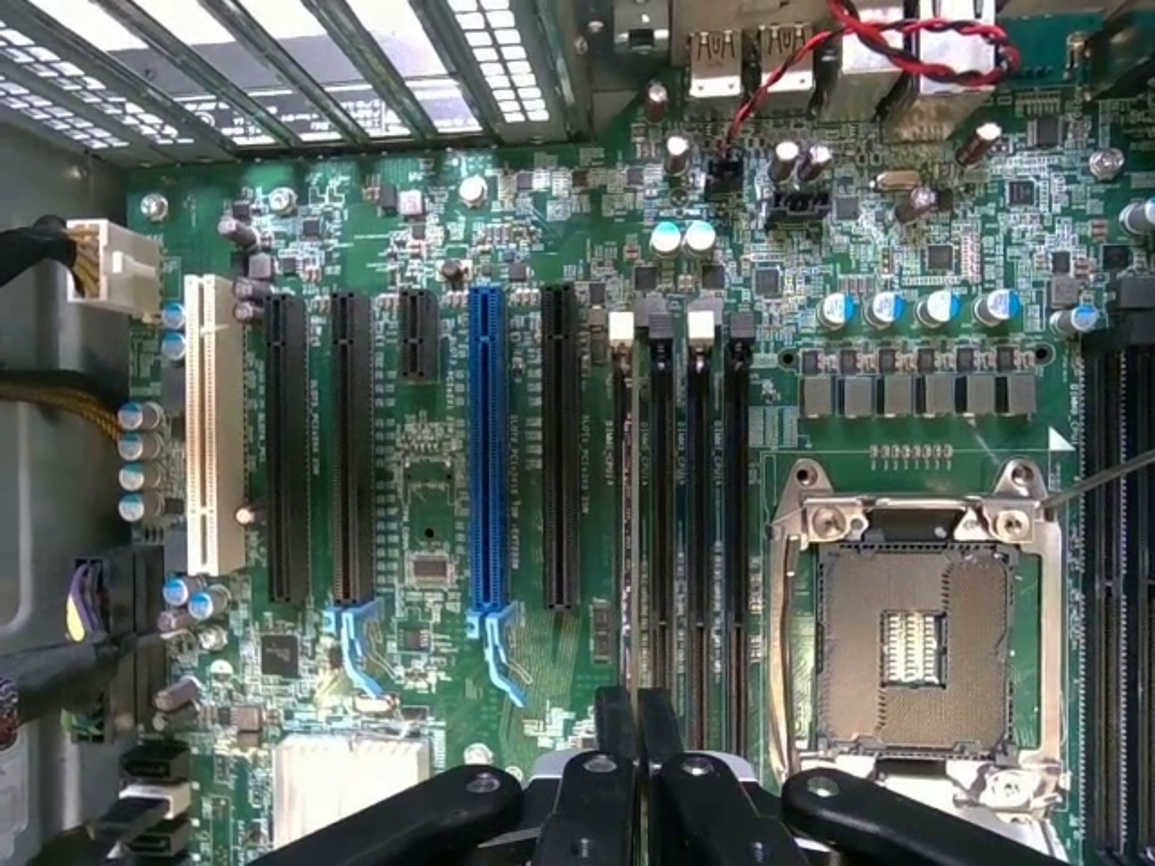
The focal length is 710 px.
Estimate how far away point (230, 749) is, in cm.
21.6
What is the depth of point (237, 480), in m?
0.210
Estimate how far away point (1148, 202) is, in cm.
18.0
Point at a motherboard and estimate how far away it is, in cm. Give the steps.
Location: (531, 428)
Opposite edges: (123, 443), (1116, 439)
Span in the image = √((1116 − 123)² + (443 − 439)²) = 993 px
Physical span ≈ 27.7 cm
Distance from the camera = focal length × physical span ÷ span in the image = 710 × 27.7 ÷ 993 = 19.8 cm
